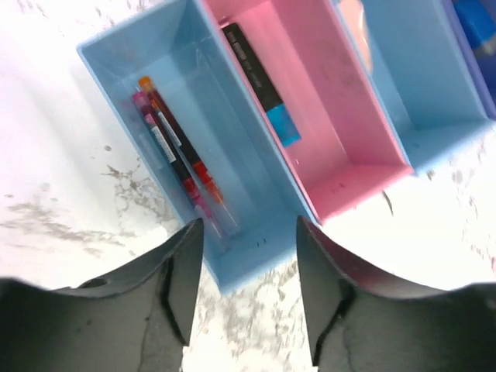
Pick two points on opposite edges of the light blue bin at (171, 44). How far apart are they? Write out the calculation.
True size ≈ 16.5 cm
Opposite edges: (135, 18), (280, 261)
Size in pixels = √((280 − 135)² + (261 − 18)²) = 283 px
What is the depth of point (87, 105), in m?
0.23
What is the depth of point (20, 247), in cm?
23.1
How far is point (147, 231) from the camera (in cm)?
24.8
